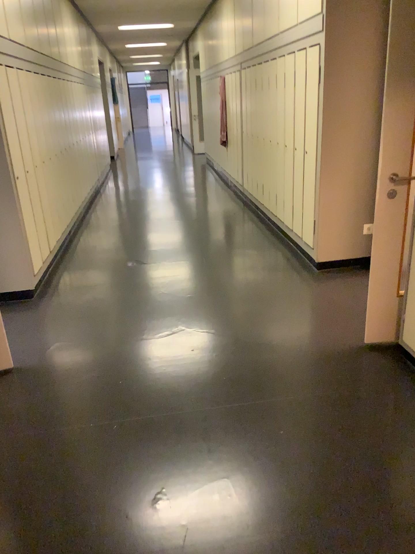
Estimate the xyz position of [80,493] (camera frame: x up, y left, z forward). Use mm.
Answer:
(-895, 510, 1845)

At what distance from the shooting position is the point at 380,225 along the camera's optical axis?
2.44 metres

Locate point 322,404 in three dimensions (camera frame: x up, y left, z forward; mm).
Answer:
(-663, -573, 2271)

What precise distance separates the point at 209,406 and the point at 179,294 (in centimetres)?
146

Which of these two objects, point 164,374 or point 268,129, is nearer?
point 164,374

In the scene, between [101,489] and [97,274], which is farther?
[97,274]

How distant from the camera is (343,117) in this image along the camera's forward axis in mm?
3533

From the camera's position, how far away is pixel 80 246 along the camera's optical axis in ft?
16.3

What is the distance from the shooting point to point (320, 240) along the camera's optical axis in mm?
3861

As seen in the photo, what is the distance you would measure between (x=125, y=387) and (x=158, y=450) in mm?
542

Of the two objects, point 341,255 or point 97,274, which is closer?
point 341,255

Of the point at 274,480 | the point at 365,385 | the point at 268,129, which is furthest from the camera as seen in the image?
the point at 268,129

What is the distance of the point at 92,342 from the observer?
303 cm

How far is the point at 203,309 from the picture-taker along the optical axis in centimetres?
339

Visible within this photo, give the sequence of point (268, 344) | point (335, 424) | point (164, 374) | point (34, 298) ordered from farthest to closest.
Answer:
1. point (34, 298)
2. point (268, 344)
3. point (164, 374)
4. point (335, 424)

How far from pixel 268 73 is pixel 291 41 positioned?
0.76m

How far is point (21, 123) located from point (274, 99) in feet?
8.12

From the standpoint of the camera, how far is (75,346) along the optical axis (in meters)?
2.98

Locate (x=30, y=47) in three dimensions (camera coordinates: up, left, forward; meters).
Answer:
(2.09, 1.65, 4.30)

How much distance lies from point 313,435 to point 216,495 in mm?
549

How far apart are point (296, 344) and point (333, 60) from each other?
2.09 metres

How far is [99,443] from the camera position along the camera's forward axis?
210 centimetres

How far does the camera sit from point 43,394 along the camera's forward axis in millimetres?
2496
